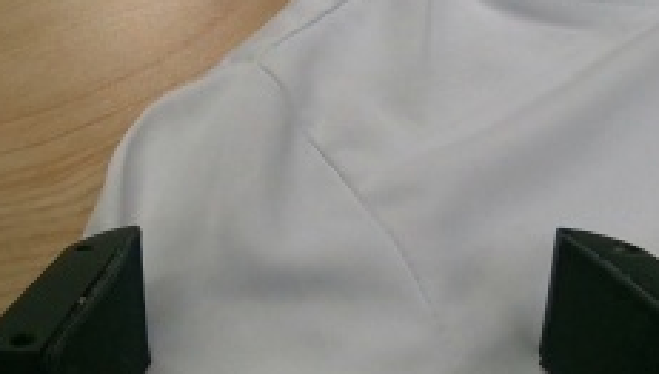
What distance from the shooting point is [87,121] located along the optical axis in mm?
129

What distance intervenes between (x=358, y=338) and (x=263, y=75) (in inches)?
2.48

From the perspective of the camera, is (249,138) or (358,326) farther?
(249,138)

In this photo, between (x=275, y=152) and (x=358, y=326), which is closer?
(x=358, y=326)

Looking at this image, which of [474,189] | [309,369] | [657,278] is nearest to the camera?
[657,278]

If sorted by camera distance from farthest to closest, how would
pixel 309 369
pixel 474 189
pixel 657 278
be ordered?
pixel 474 189, pixel 309 369, pixel 657 278

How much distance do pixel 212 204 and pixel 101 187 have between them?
0.074 ft

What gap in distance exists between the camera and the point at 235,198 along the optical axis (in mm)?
119

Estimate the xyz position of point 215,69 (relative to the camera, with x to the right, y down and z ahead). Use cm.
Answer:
(-2.5, -2.6, 13.8)

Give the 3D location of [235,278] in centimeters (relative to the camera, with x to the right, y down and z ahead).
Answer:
(-1.7, 1.6, 11.0)

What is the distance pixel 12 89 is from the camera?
0.132 m

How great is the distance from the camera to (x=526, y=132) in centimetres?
13.2

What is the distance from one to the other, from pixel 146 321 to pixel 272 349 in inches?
0.85

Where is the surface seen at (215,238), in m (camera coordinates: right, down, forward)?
(-0.021, 0.010, 0.114)

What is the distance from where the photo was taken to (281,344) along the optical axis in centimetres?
10.3

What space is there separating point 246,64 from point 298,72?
1.2 cm

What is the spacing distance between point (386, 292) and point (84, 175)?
0.063m

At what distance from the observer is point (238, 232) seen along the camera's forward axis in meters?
0.115

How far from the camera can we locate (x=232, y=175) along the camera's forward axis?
0.401 feet

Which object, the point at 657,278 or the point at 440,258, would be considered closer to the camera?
the point at 657,278

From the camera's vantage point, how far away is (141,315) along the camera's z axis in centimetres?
8.9

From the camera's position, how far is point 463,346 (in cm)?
10.5

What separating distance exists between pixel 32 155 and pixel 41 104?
0.54 inches
